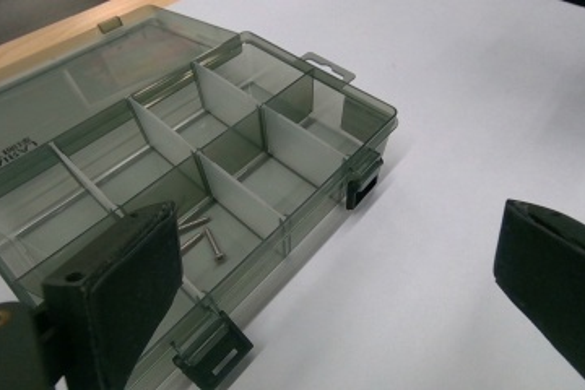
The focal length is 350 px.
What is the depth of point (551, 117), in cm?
26.0
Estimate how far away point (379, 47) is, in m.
0.310
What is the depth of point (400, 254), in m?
0.196
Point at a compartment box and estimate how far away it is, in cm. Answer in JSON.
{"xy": [177, 114], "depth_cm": 25.1}
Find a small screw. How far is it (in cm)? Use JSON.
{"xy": [208, 233], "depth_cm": 19.9}
